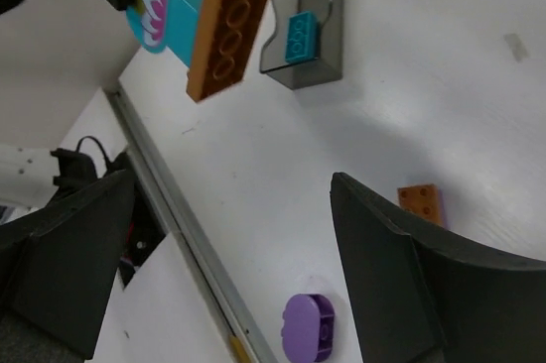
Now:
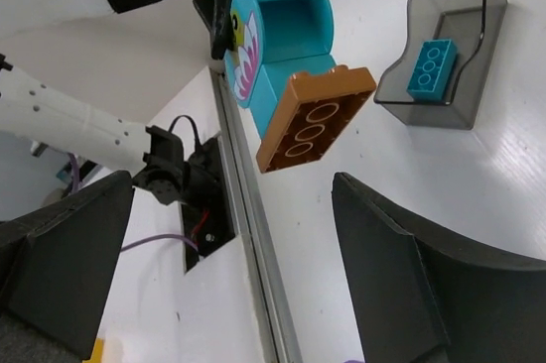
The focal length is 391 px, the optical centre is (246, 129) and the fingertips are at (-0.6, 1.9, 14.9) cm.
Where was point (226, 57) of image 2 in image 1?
[129, 12]
